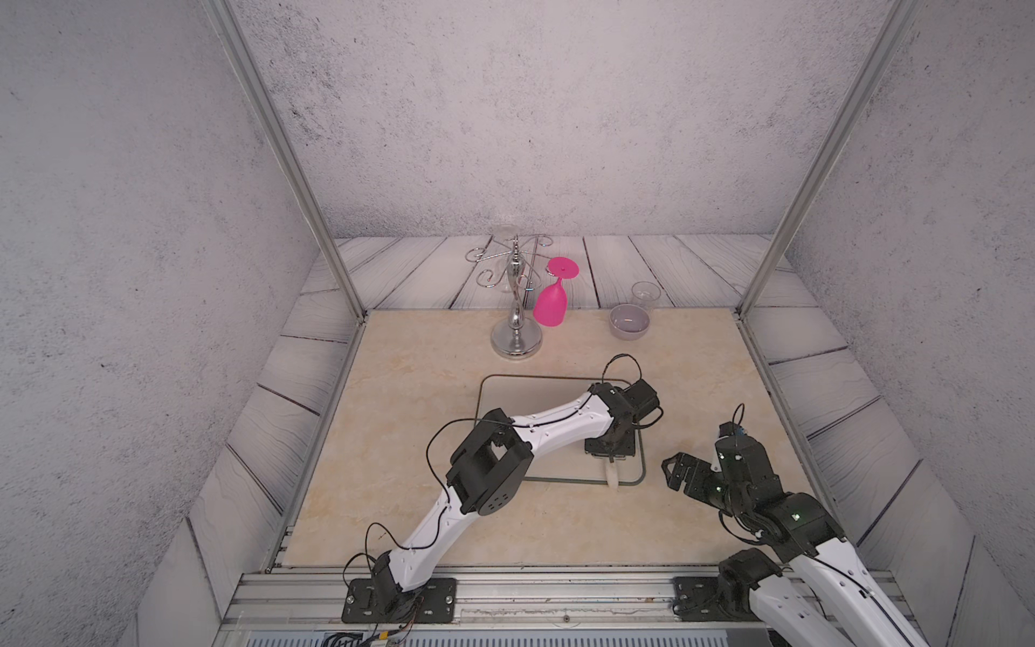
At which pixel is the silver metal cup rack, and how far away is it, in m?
(518, 336), 1.152 m
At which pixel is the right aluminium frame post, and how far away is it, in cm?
(841, 146), 87.7 cm
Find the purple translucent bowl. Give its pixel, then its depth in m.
(628, 321), 1.167 m
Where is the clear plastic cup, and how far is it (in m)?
(647, 293), 1.217 m
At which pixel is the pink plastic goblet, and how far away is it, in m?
(550, 309), 1.035 m
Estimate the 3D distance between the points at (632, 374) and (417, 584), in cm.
69.7
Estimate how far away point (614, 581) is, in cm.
77.7
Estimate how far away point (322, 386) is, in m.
1.071
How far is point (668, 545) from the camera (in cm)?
81.4
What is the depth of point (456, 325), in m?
1.216
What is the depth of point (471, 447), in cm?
58.1
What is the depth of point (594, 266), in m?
1.152
